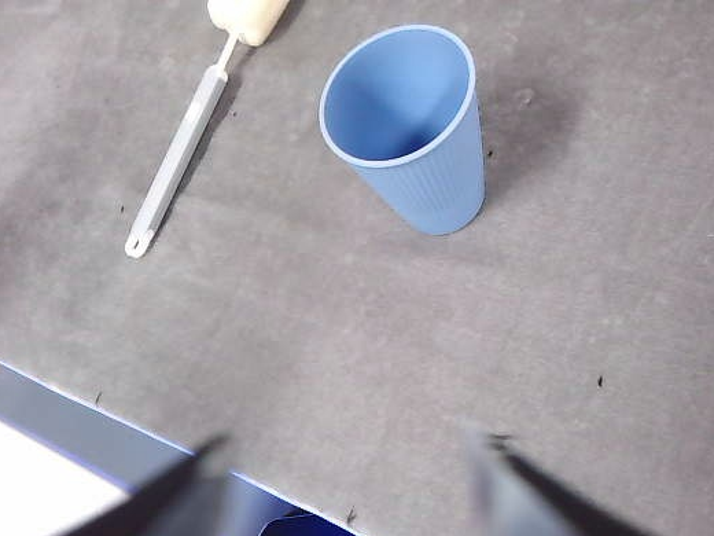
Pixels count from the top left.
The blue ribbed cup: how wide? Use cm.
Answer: 7.8 cm
